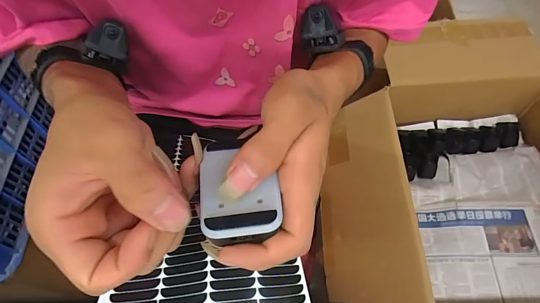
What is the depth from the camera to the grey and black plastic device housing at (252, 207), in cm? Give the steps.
Opposite edges: (241, 139), (240, 243)
Physical size parallel to the image plane ≈ 5.9 cm
Apparent size = √((241 − 240)² + (243 − 139)²) = 104 px
Focal length ≈ 320 px
Distance from the camera = focal length × physical size ÷ apparent size = 320 × 5.9 ÷ 104 = 18.2 cm
